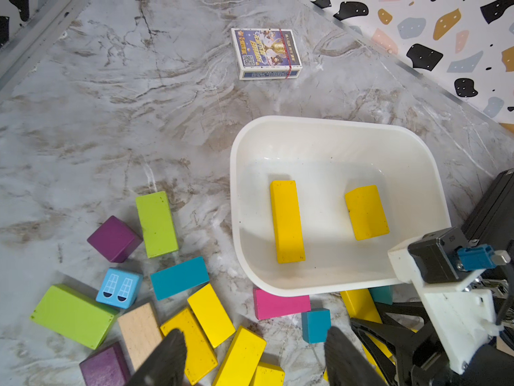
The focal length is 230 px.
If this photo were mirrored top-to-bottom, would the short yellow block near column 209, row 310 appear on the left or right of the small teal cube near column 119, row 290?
right
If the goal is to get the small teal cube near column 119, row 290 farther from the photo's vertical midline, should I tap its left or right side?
right
